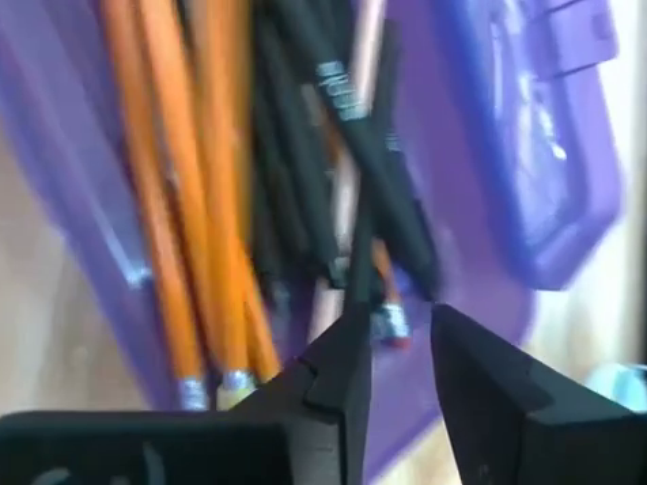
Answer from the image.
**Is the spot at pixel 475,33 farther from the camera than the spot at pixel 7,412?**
yes

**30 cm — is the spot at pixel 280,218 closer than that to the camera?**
yes

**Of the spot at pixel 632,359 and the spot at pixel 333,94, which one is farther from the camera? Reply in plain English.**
Of the spot at pixel 333,94 and the spot at pixel 632,359, the one farther from the camera is the spot at pixel 632,359.

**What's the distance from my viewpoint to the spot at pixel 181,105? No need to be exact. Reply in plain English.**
Measured from the camera, the spot at pixel 181,105 is 12 cm away.

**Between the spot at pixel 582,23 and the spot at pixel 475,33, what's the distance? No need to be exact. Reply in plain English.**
Straight-line distance, the spot at pixel 582,23 to the spot at pixel 475,33: 14 cm.

